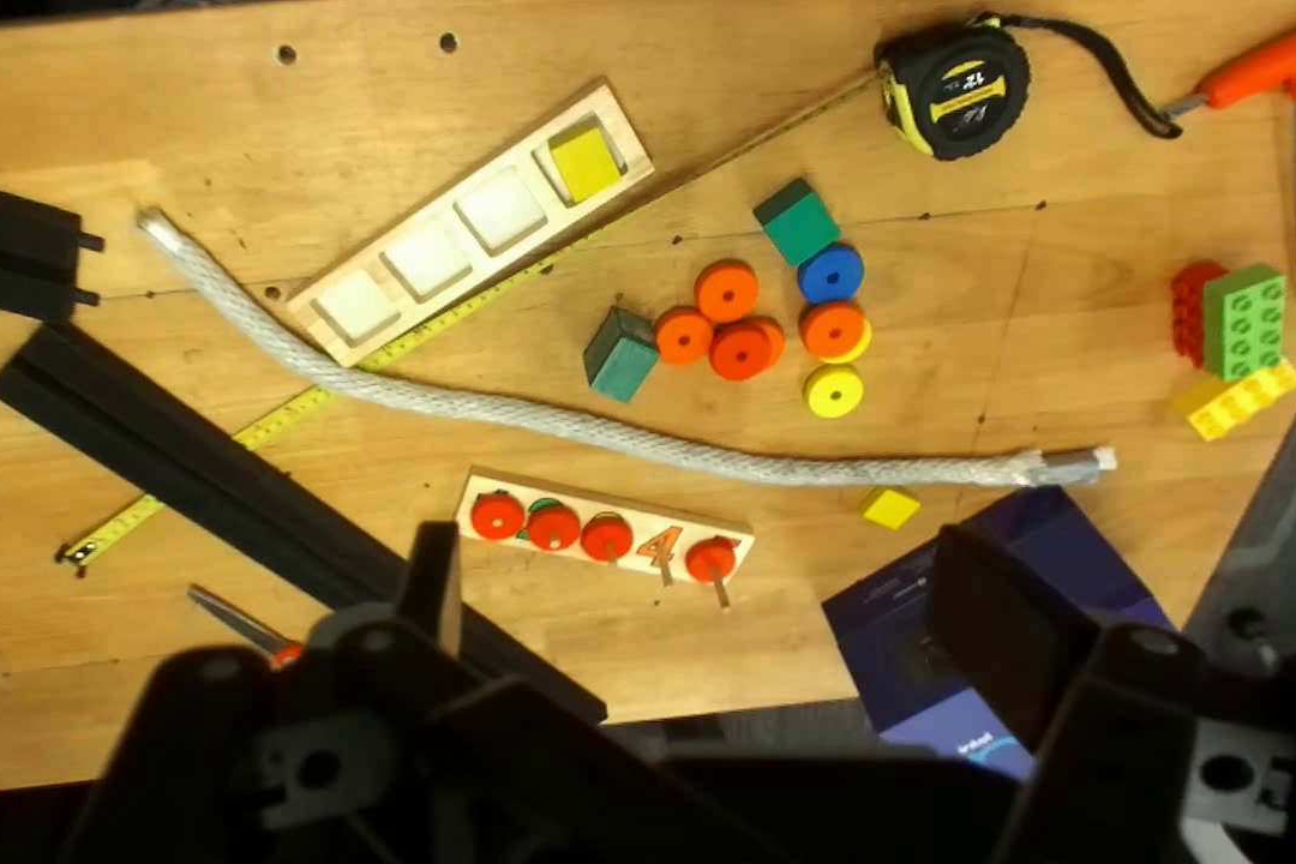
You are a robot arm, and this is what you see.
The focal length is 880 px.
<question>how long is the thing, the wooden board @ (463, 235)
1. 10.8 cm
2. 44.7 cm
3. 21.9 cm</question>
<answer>3</answer>
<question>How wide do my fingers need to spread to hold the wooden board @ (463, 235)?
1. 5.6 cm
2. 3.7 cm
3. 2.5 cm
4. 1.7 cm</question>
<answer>1</answer>
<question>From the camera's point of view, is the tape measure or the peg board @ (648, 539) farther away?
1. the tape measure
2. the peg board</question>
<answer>2</answer>
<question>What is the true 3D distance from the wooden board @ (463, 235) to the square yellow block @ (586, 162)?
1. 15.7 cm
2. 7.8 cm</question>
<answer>2</answer>
